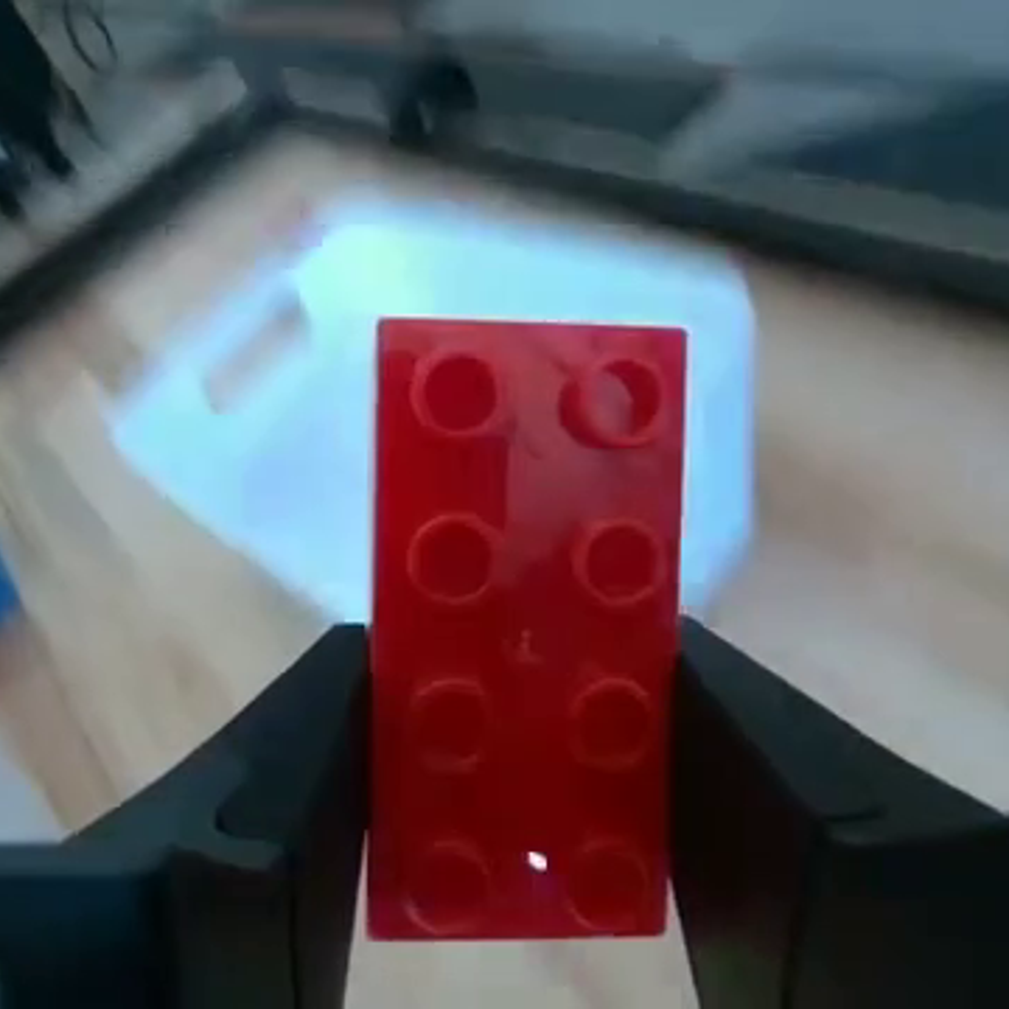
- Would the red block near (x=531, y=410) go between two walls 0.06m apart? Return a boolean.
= true
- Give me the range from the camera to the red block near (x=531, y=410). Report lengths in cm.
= 9.0
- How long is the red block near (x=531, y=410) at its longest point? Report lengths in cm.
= 6.1
